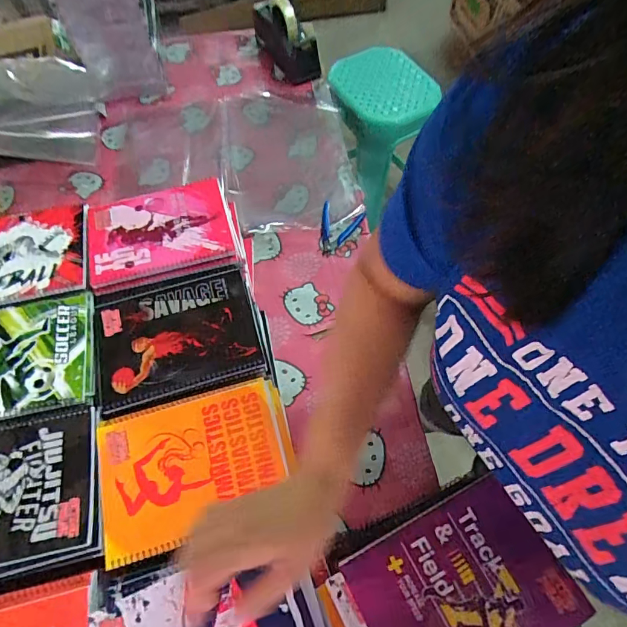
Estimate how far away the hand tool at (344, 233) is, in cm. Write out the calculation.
Opposite edges: (327, 201), (327, 253)
Actual size across the view ≈ 10.0 cm
Size in pixels = 253 − 201 = 52 px
Focal length ≈ 430 px
Depth = focal length × actual size ÷ size in pixels = 430 × 10.0 ÷ 52 = 82.7 cm
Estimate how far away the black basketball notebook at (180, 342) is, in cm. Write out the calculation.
Opposite edges: (96, 359), (258, 320)
Actual size across the view ≈ 21.4 cm
Size in pixels = √((258 − 96)² + (359 − 320)²) = 167 px
Depth = focal length × actual size ÷ size in pixels = 430 × 21.4 ÷ 167 = 55.1 cm
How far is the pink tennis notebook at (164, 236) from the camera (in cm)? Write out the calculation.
Opposite edges: (87, 252), (231, 219)
Actual size across the view ≈ 21.4 cm
Size in pixels = √((231 − 87)² + (252 − 219)²) = 148 px
Depth = focal length × actual size ÷ size in pixels = 430 × 21.4 ÷ 148 = 62.2 cm
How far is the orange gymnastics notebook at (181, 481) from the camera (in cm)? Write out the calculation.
Opposite edges: (100, 497), (292, 444)
Actual size across the view ≈ 22.7 cm
Size in pixels = √((292 − 100)² + (497 − 444)²) = 199 px
Depth = focal length × actual size ÷ size in pixels = 430 × 22.7 ÷ 199 = 49.1 cm
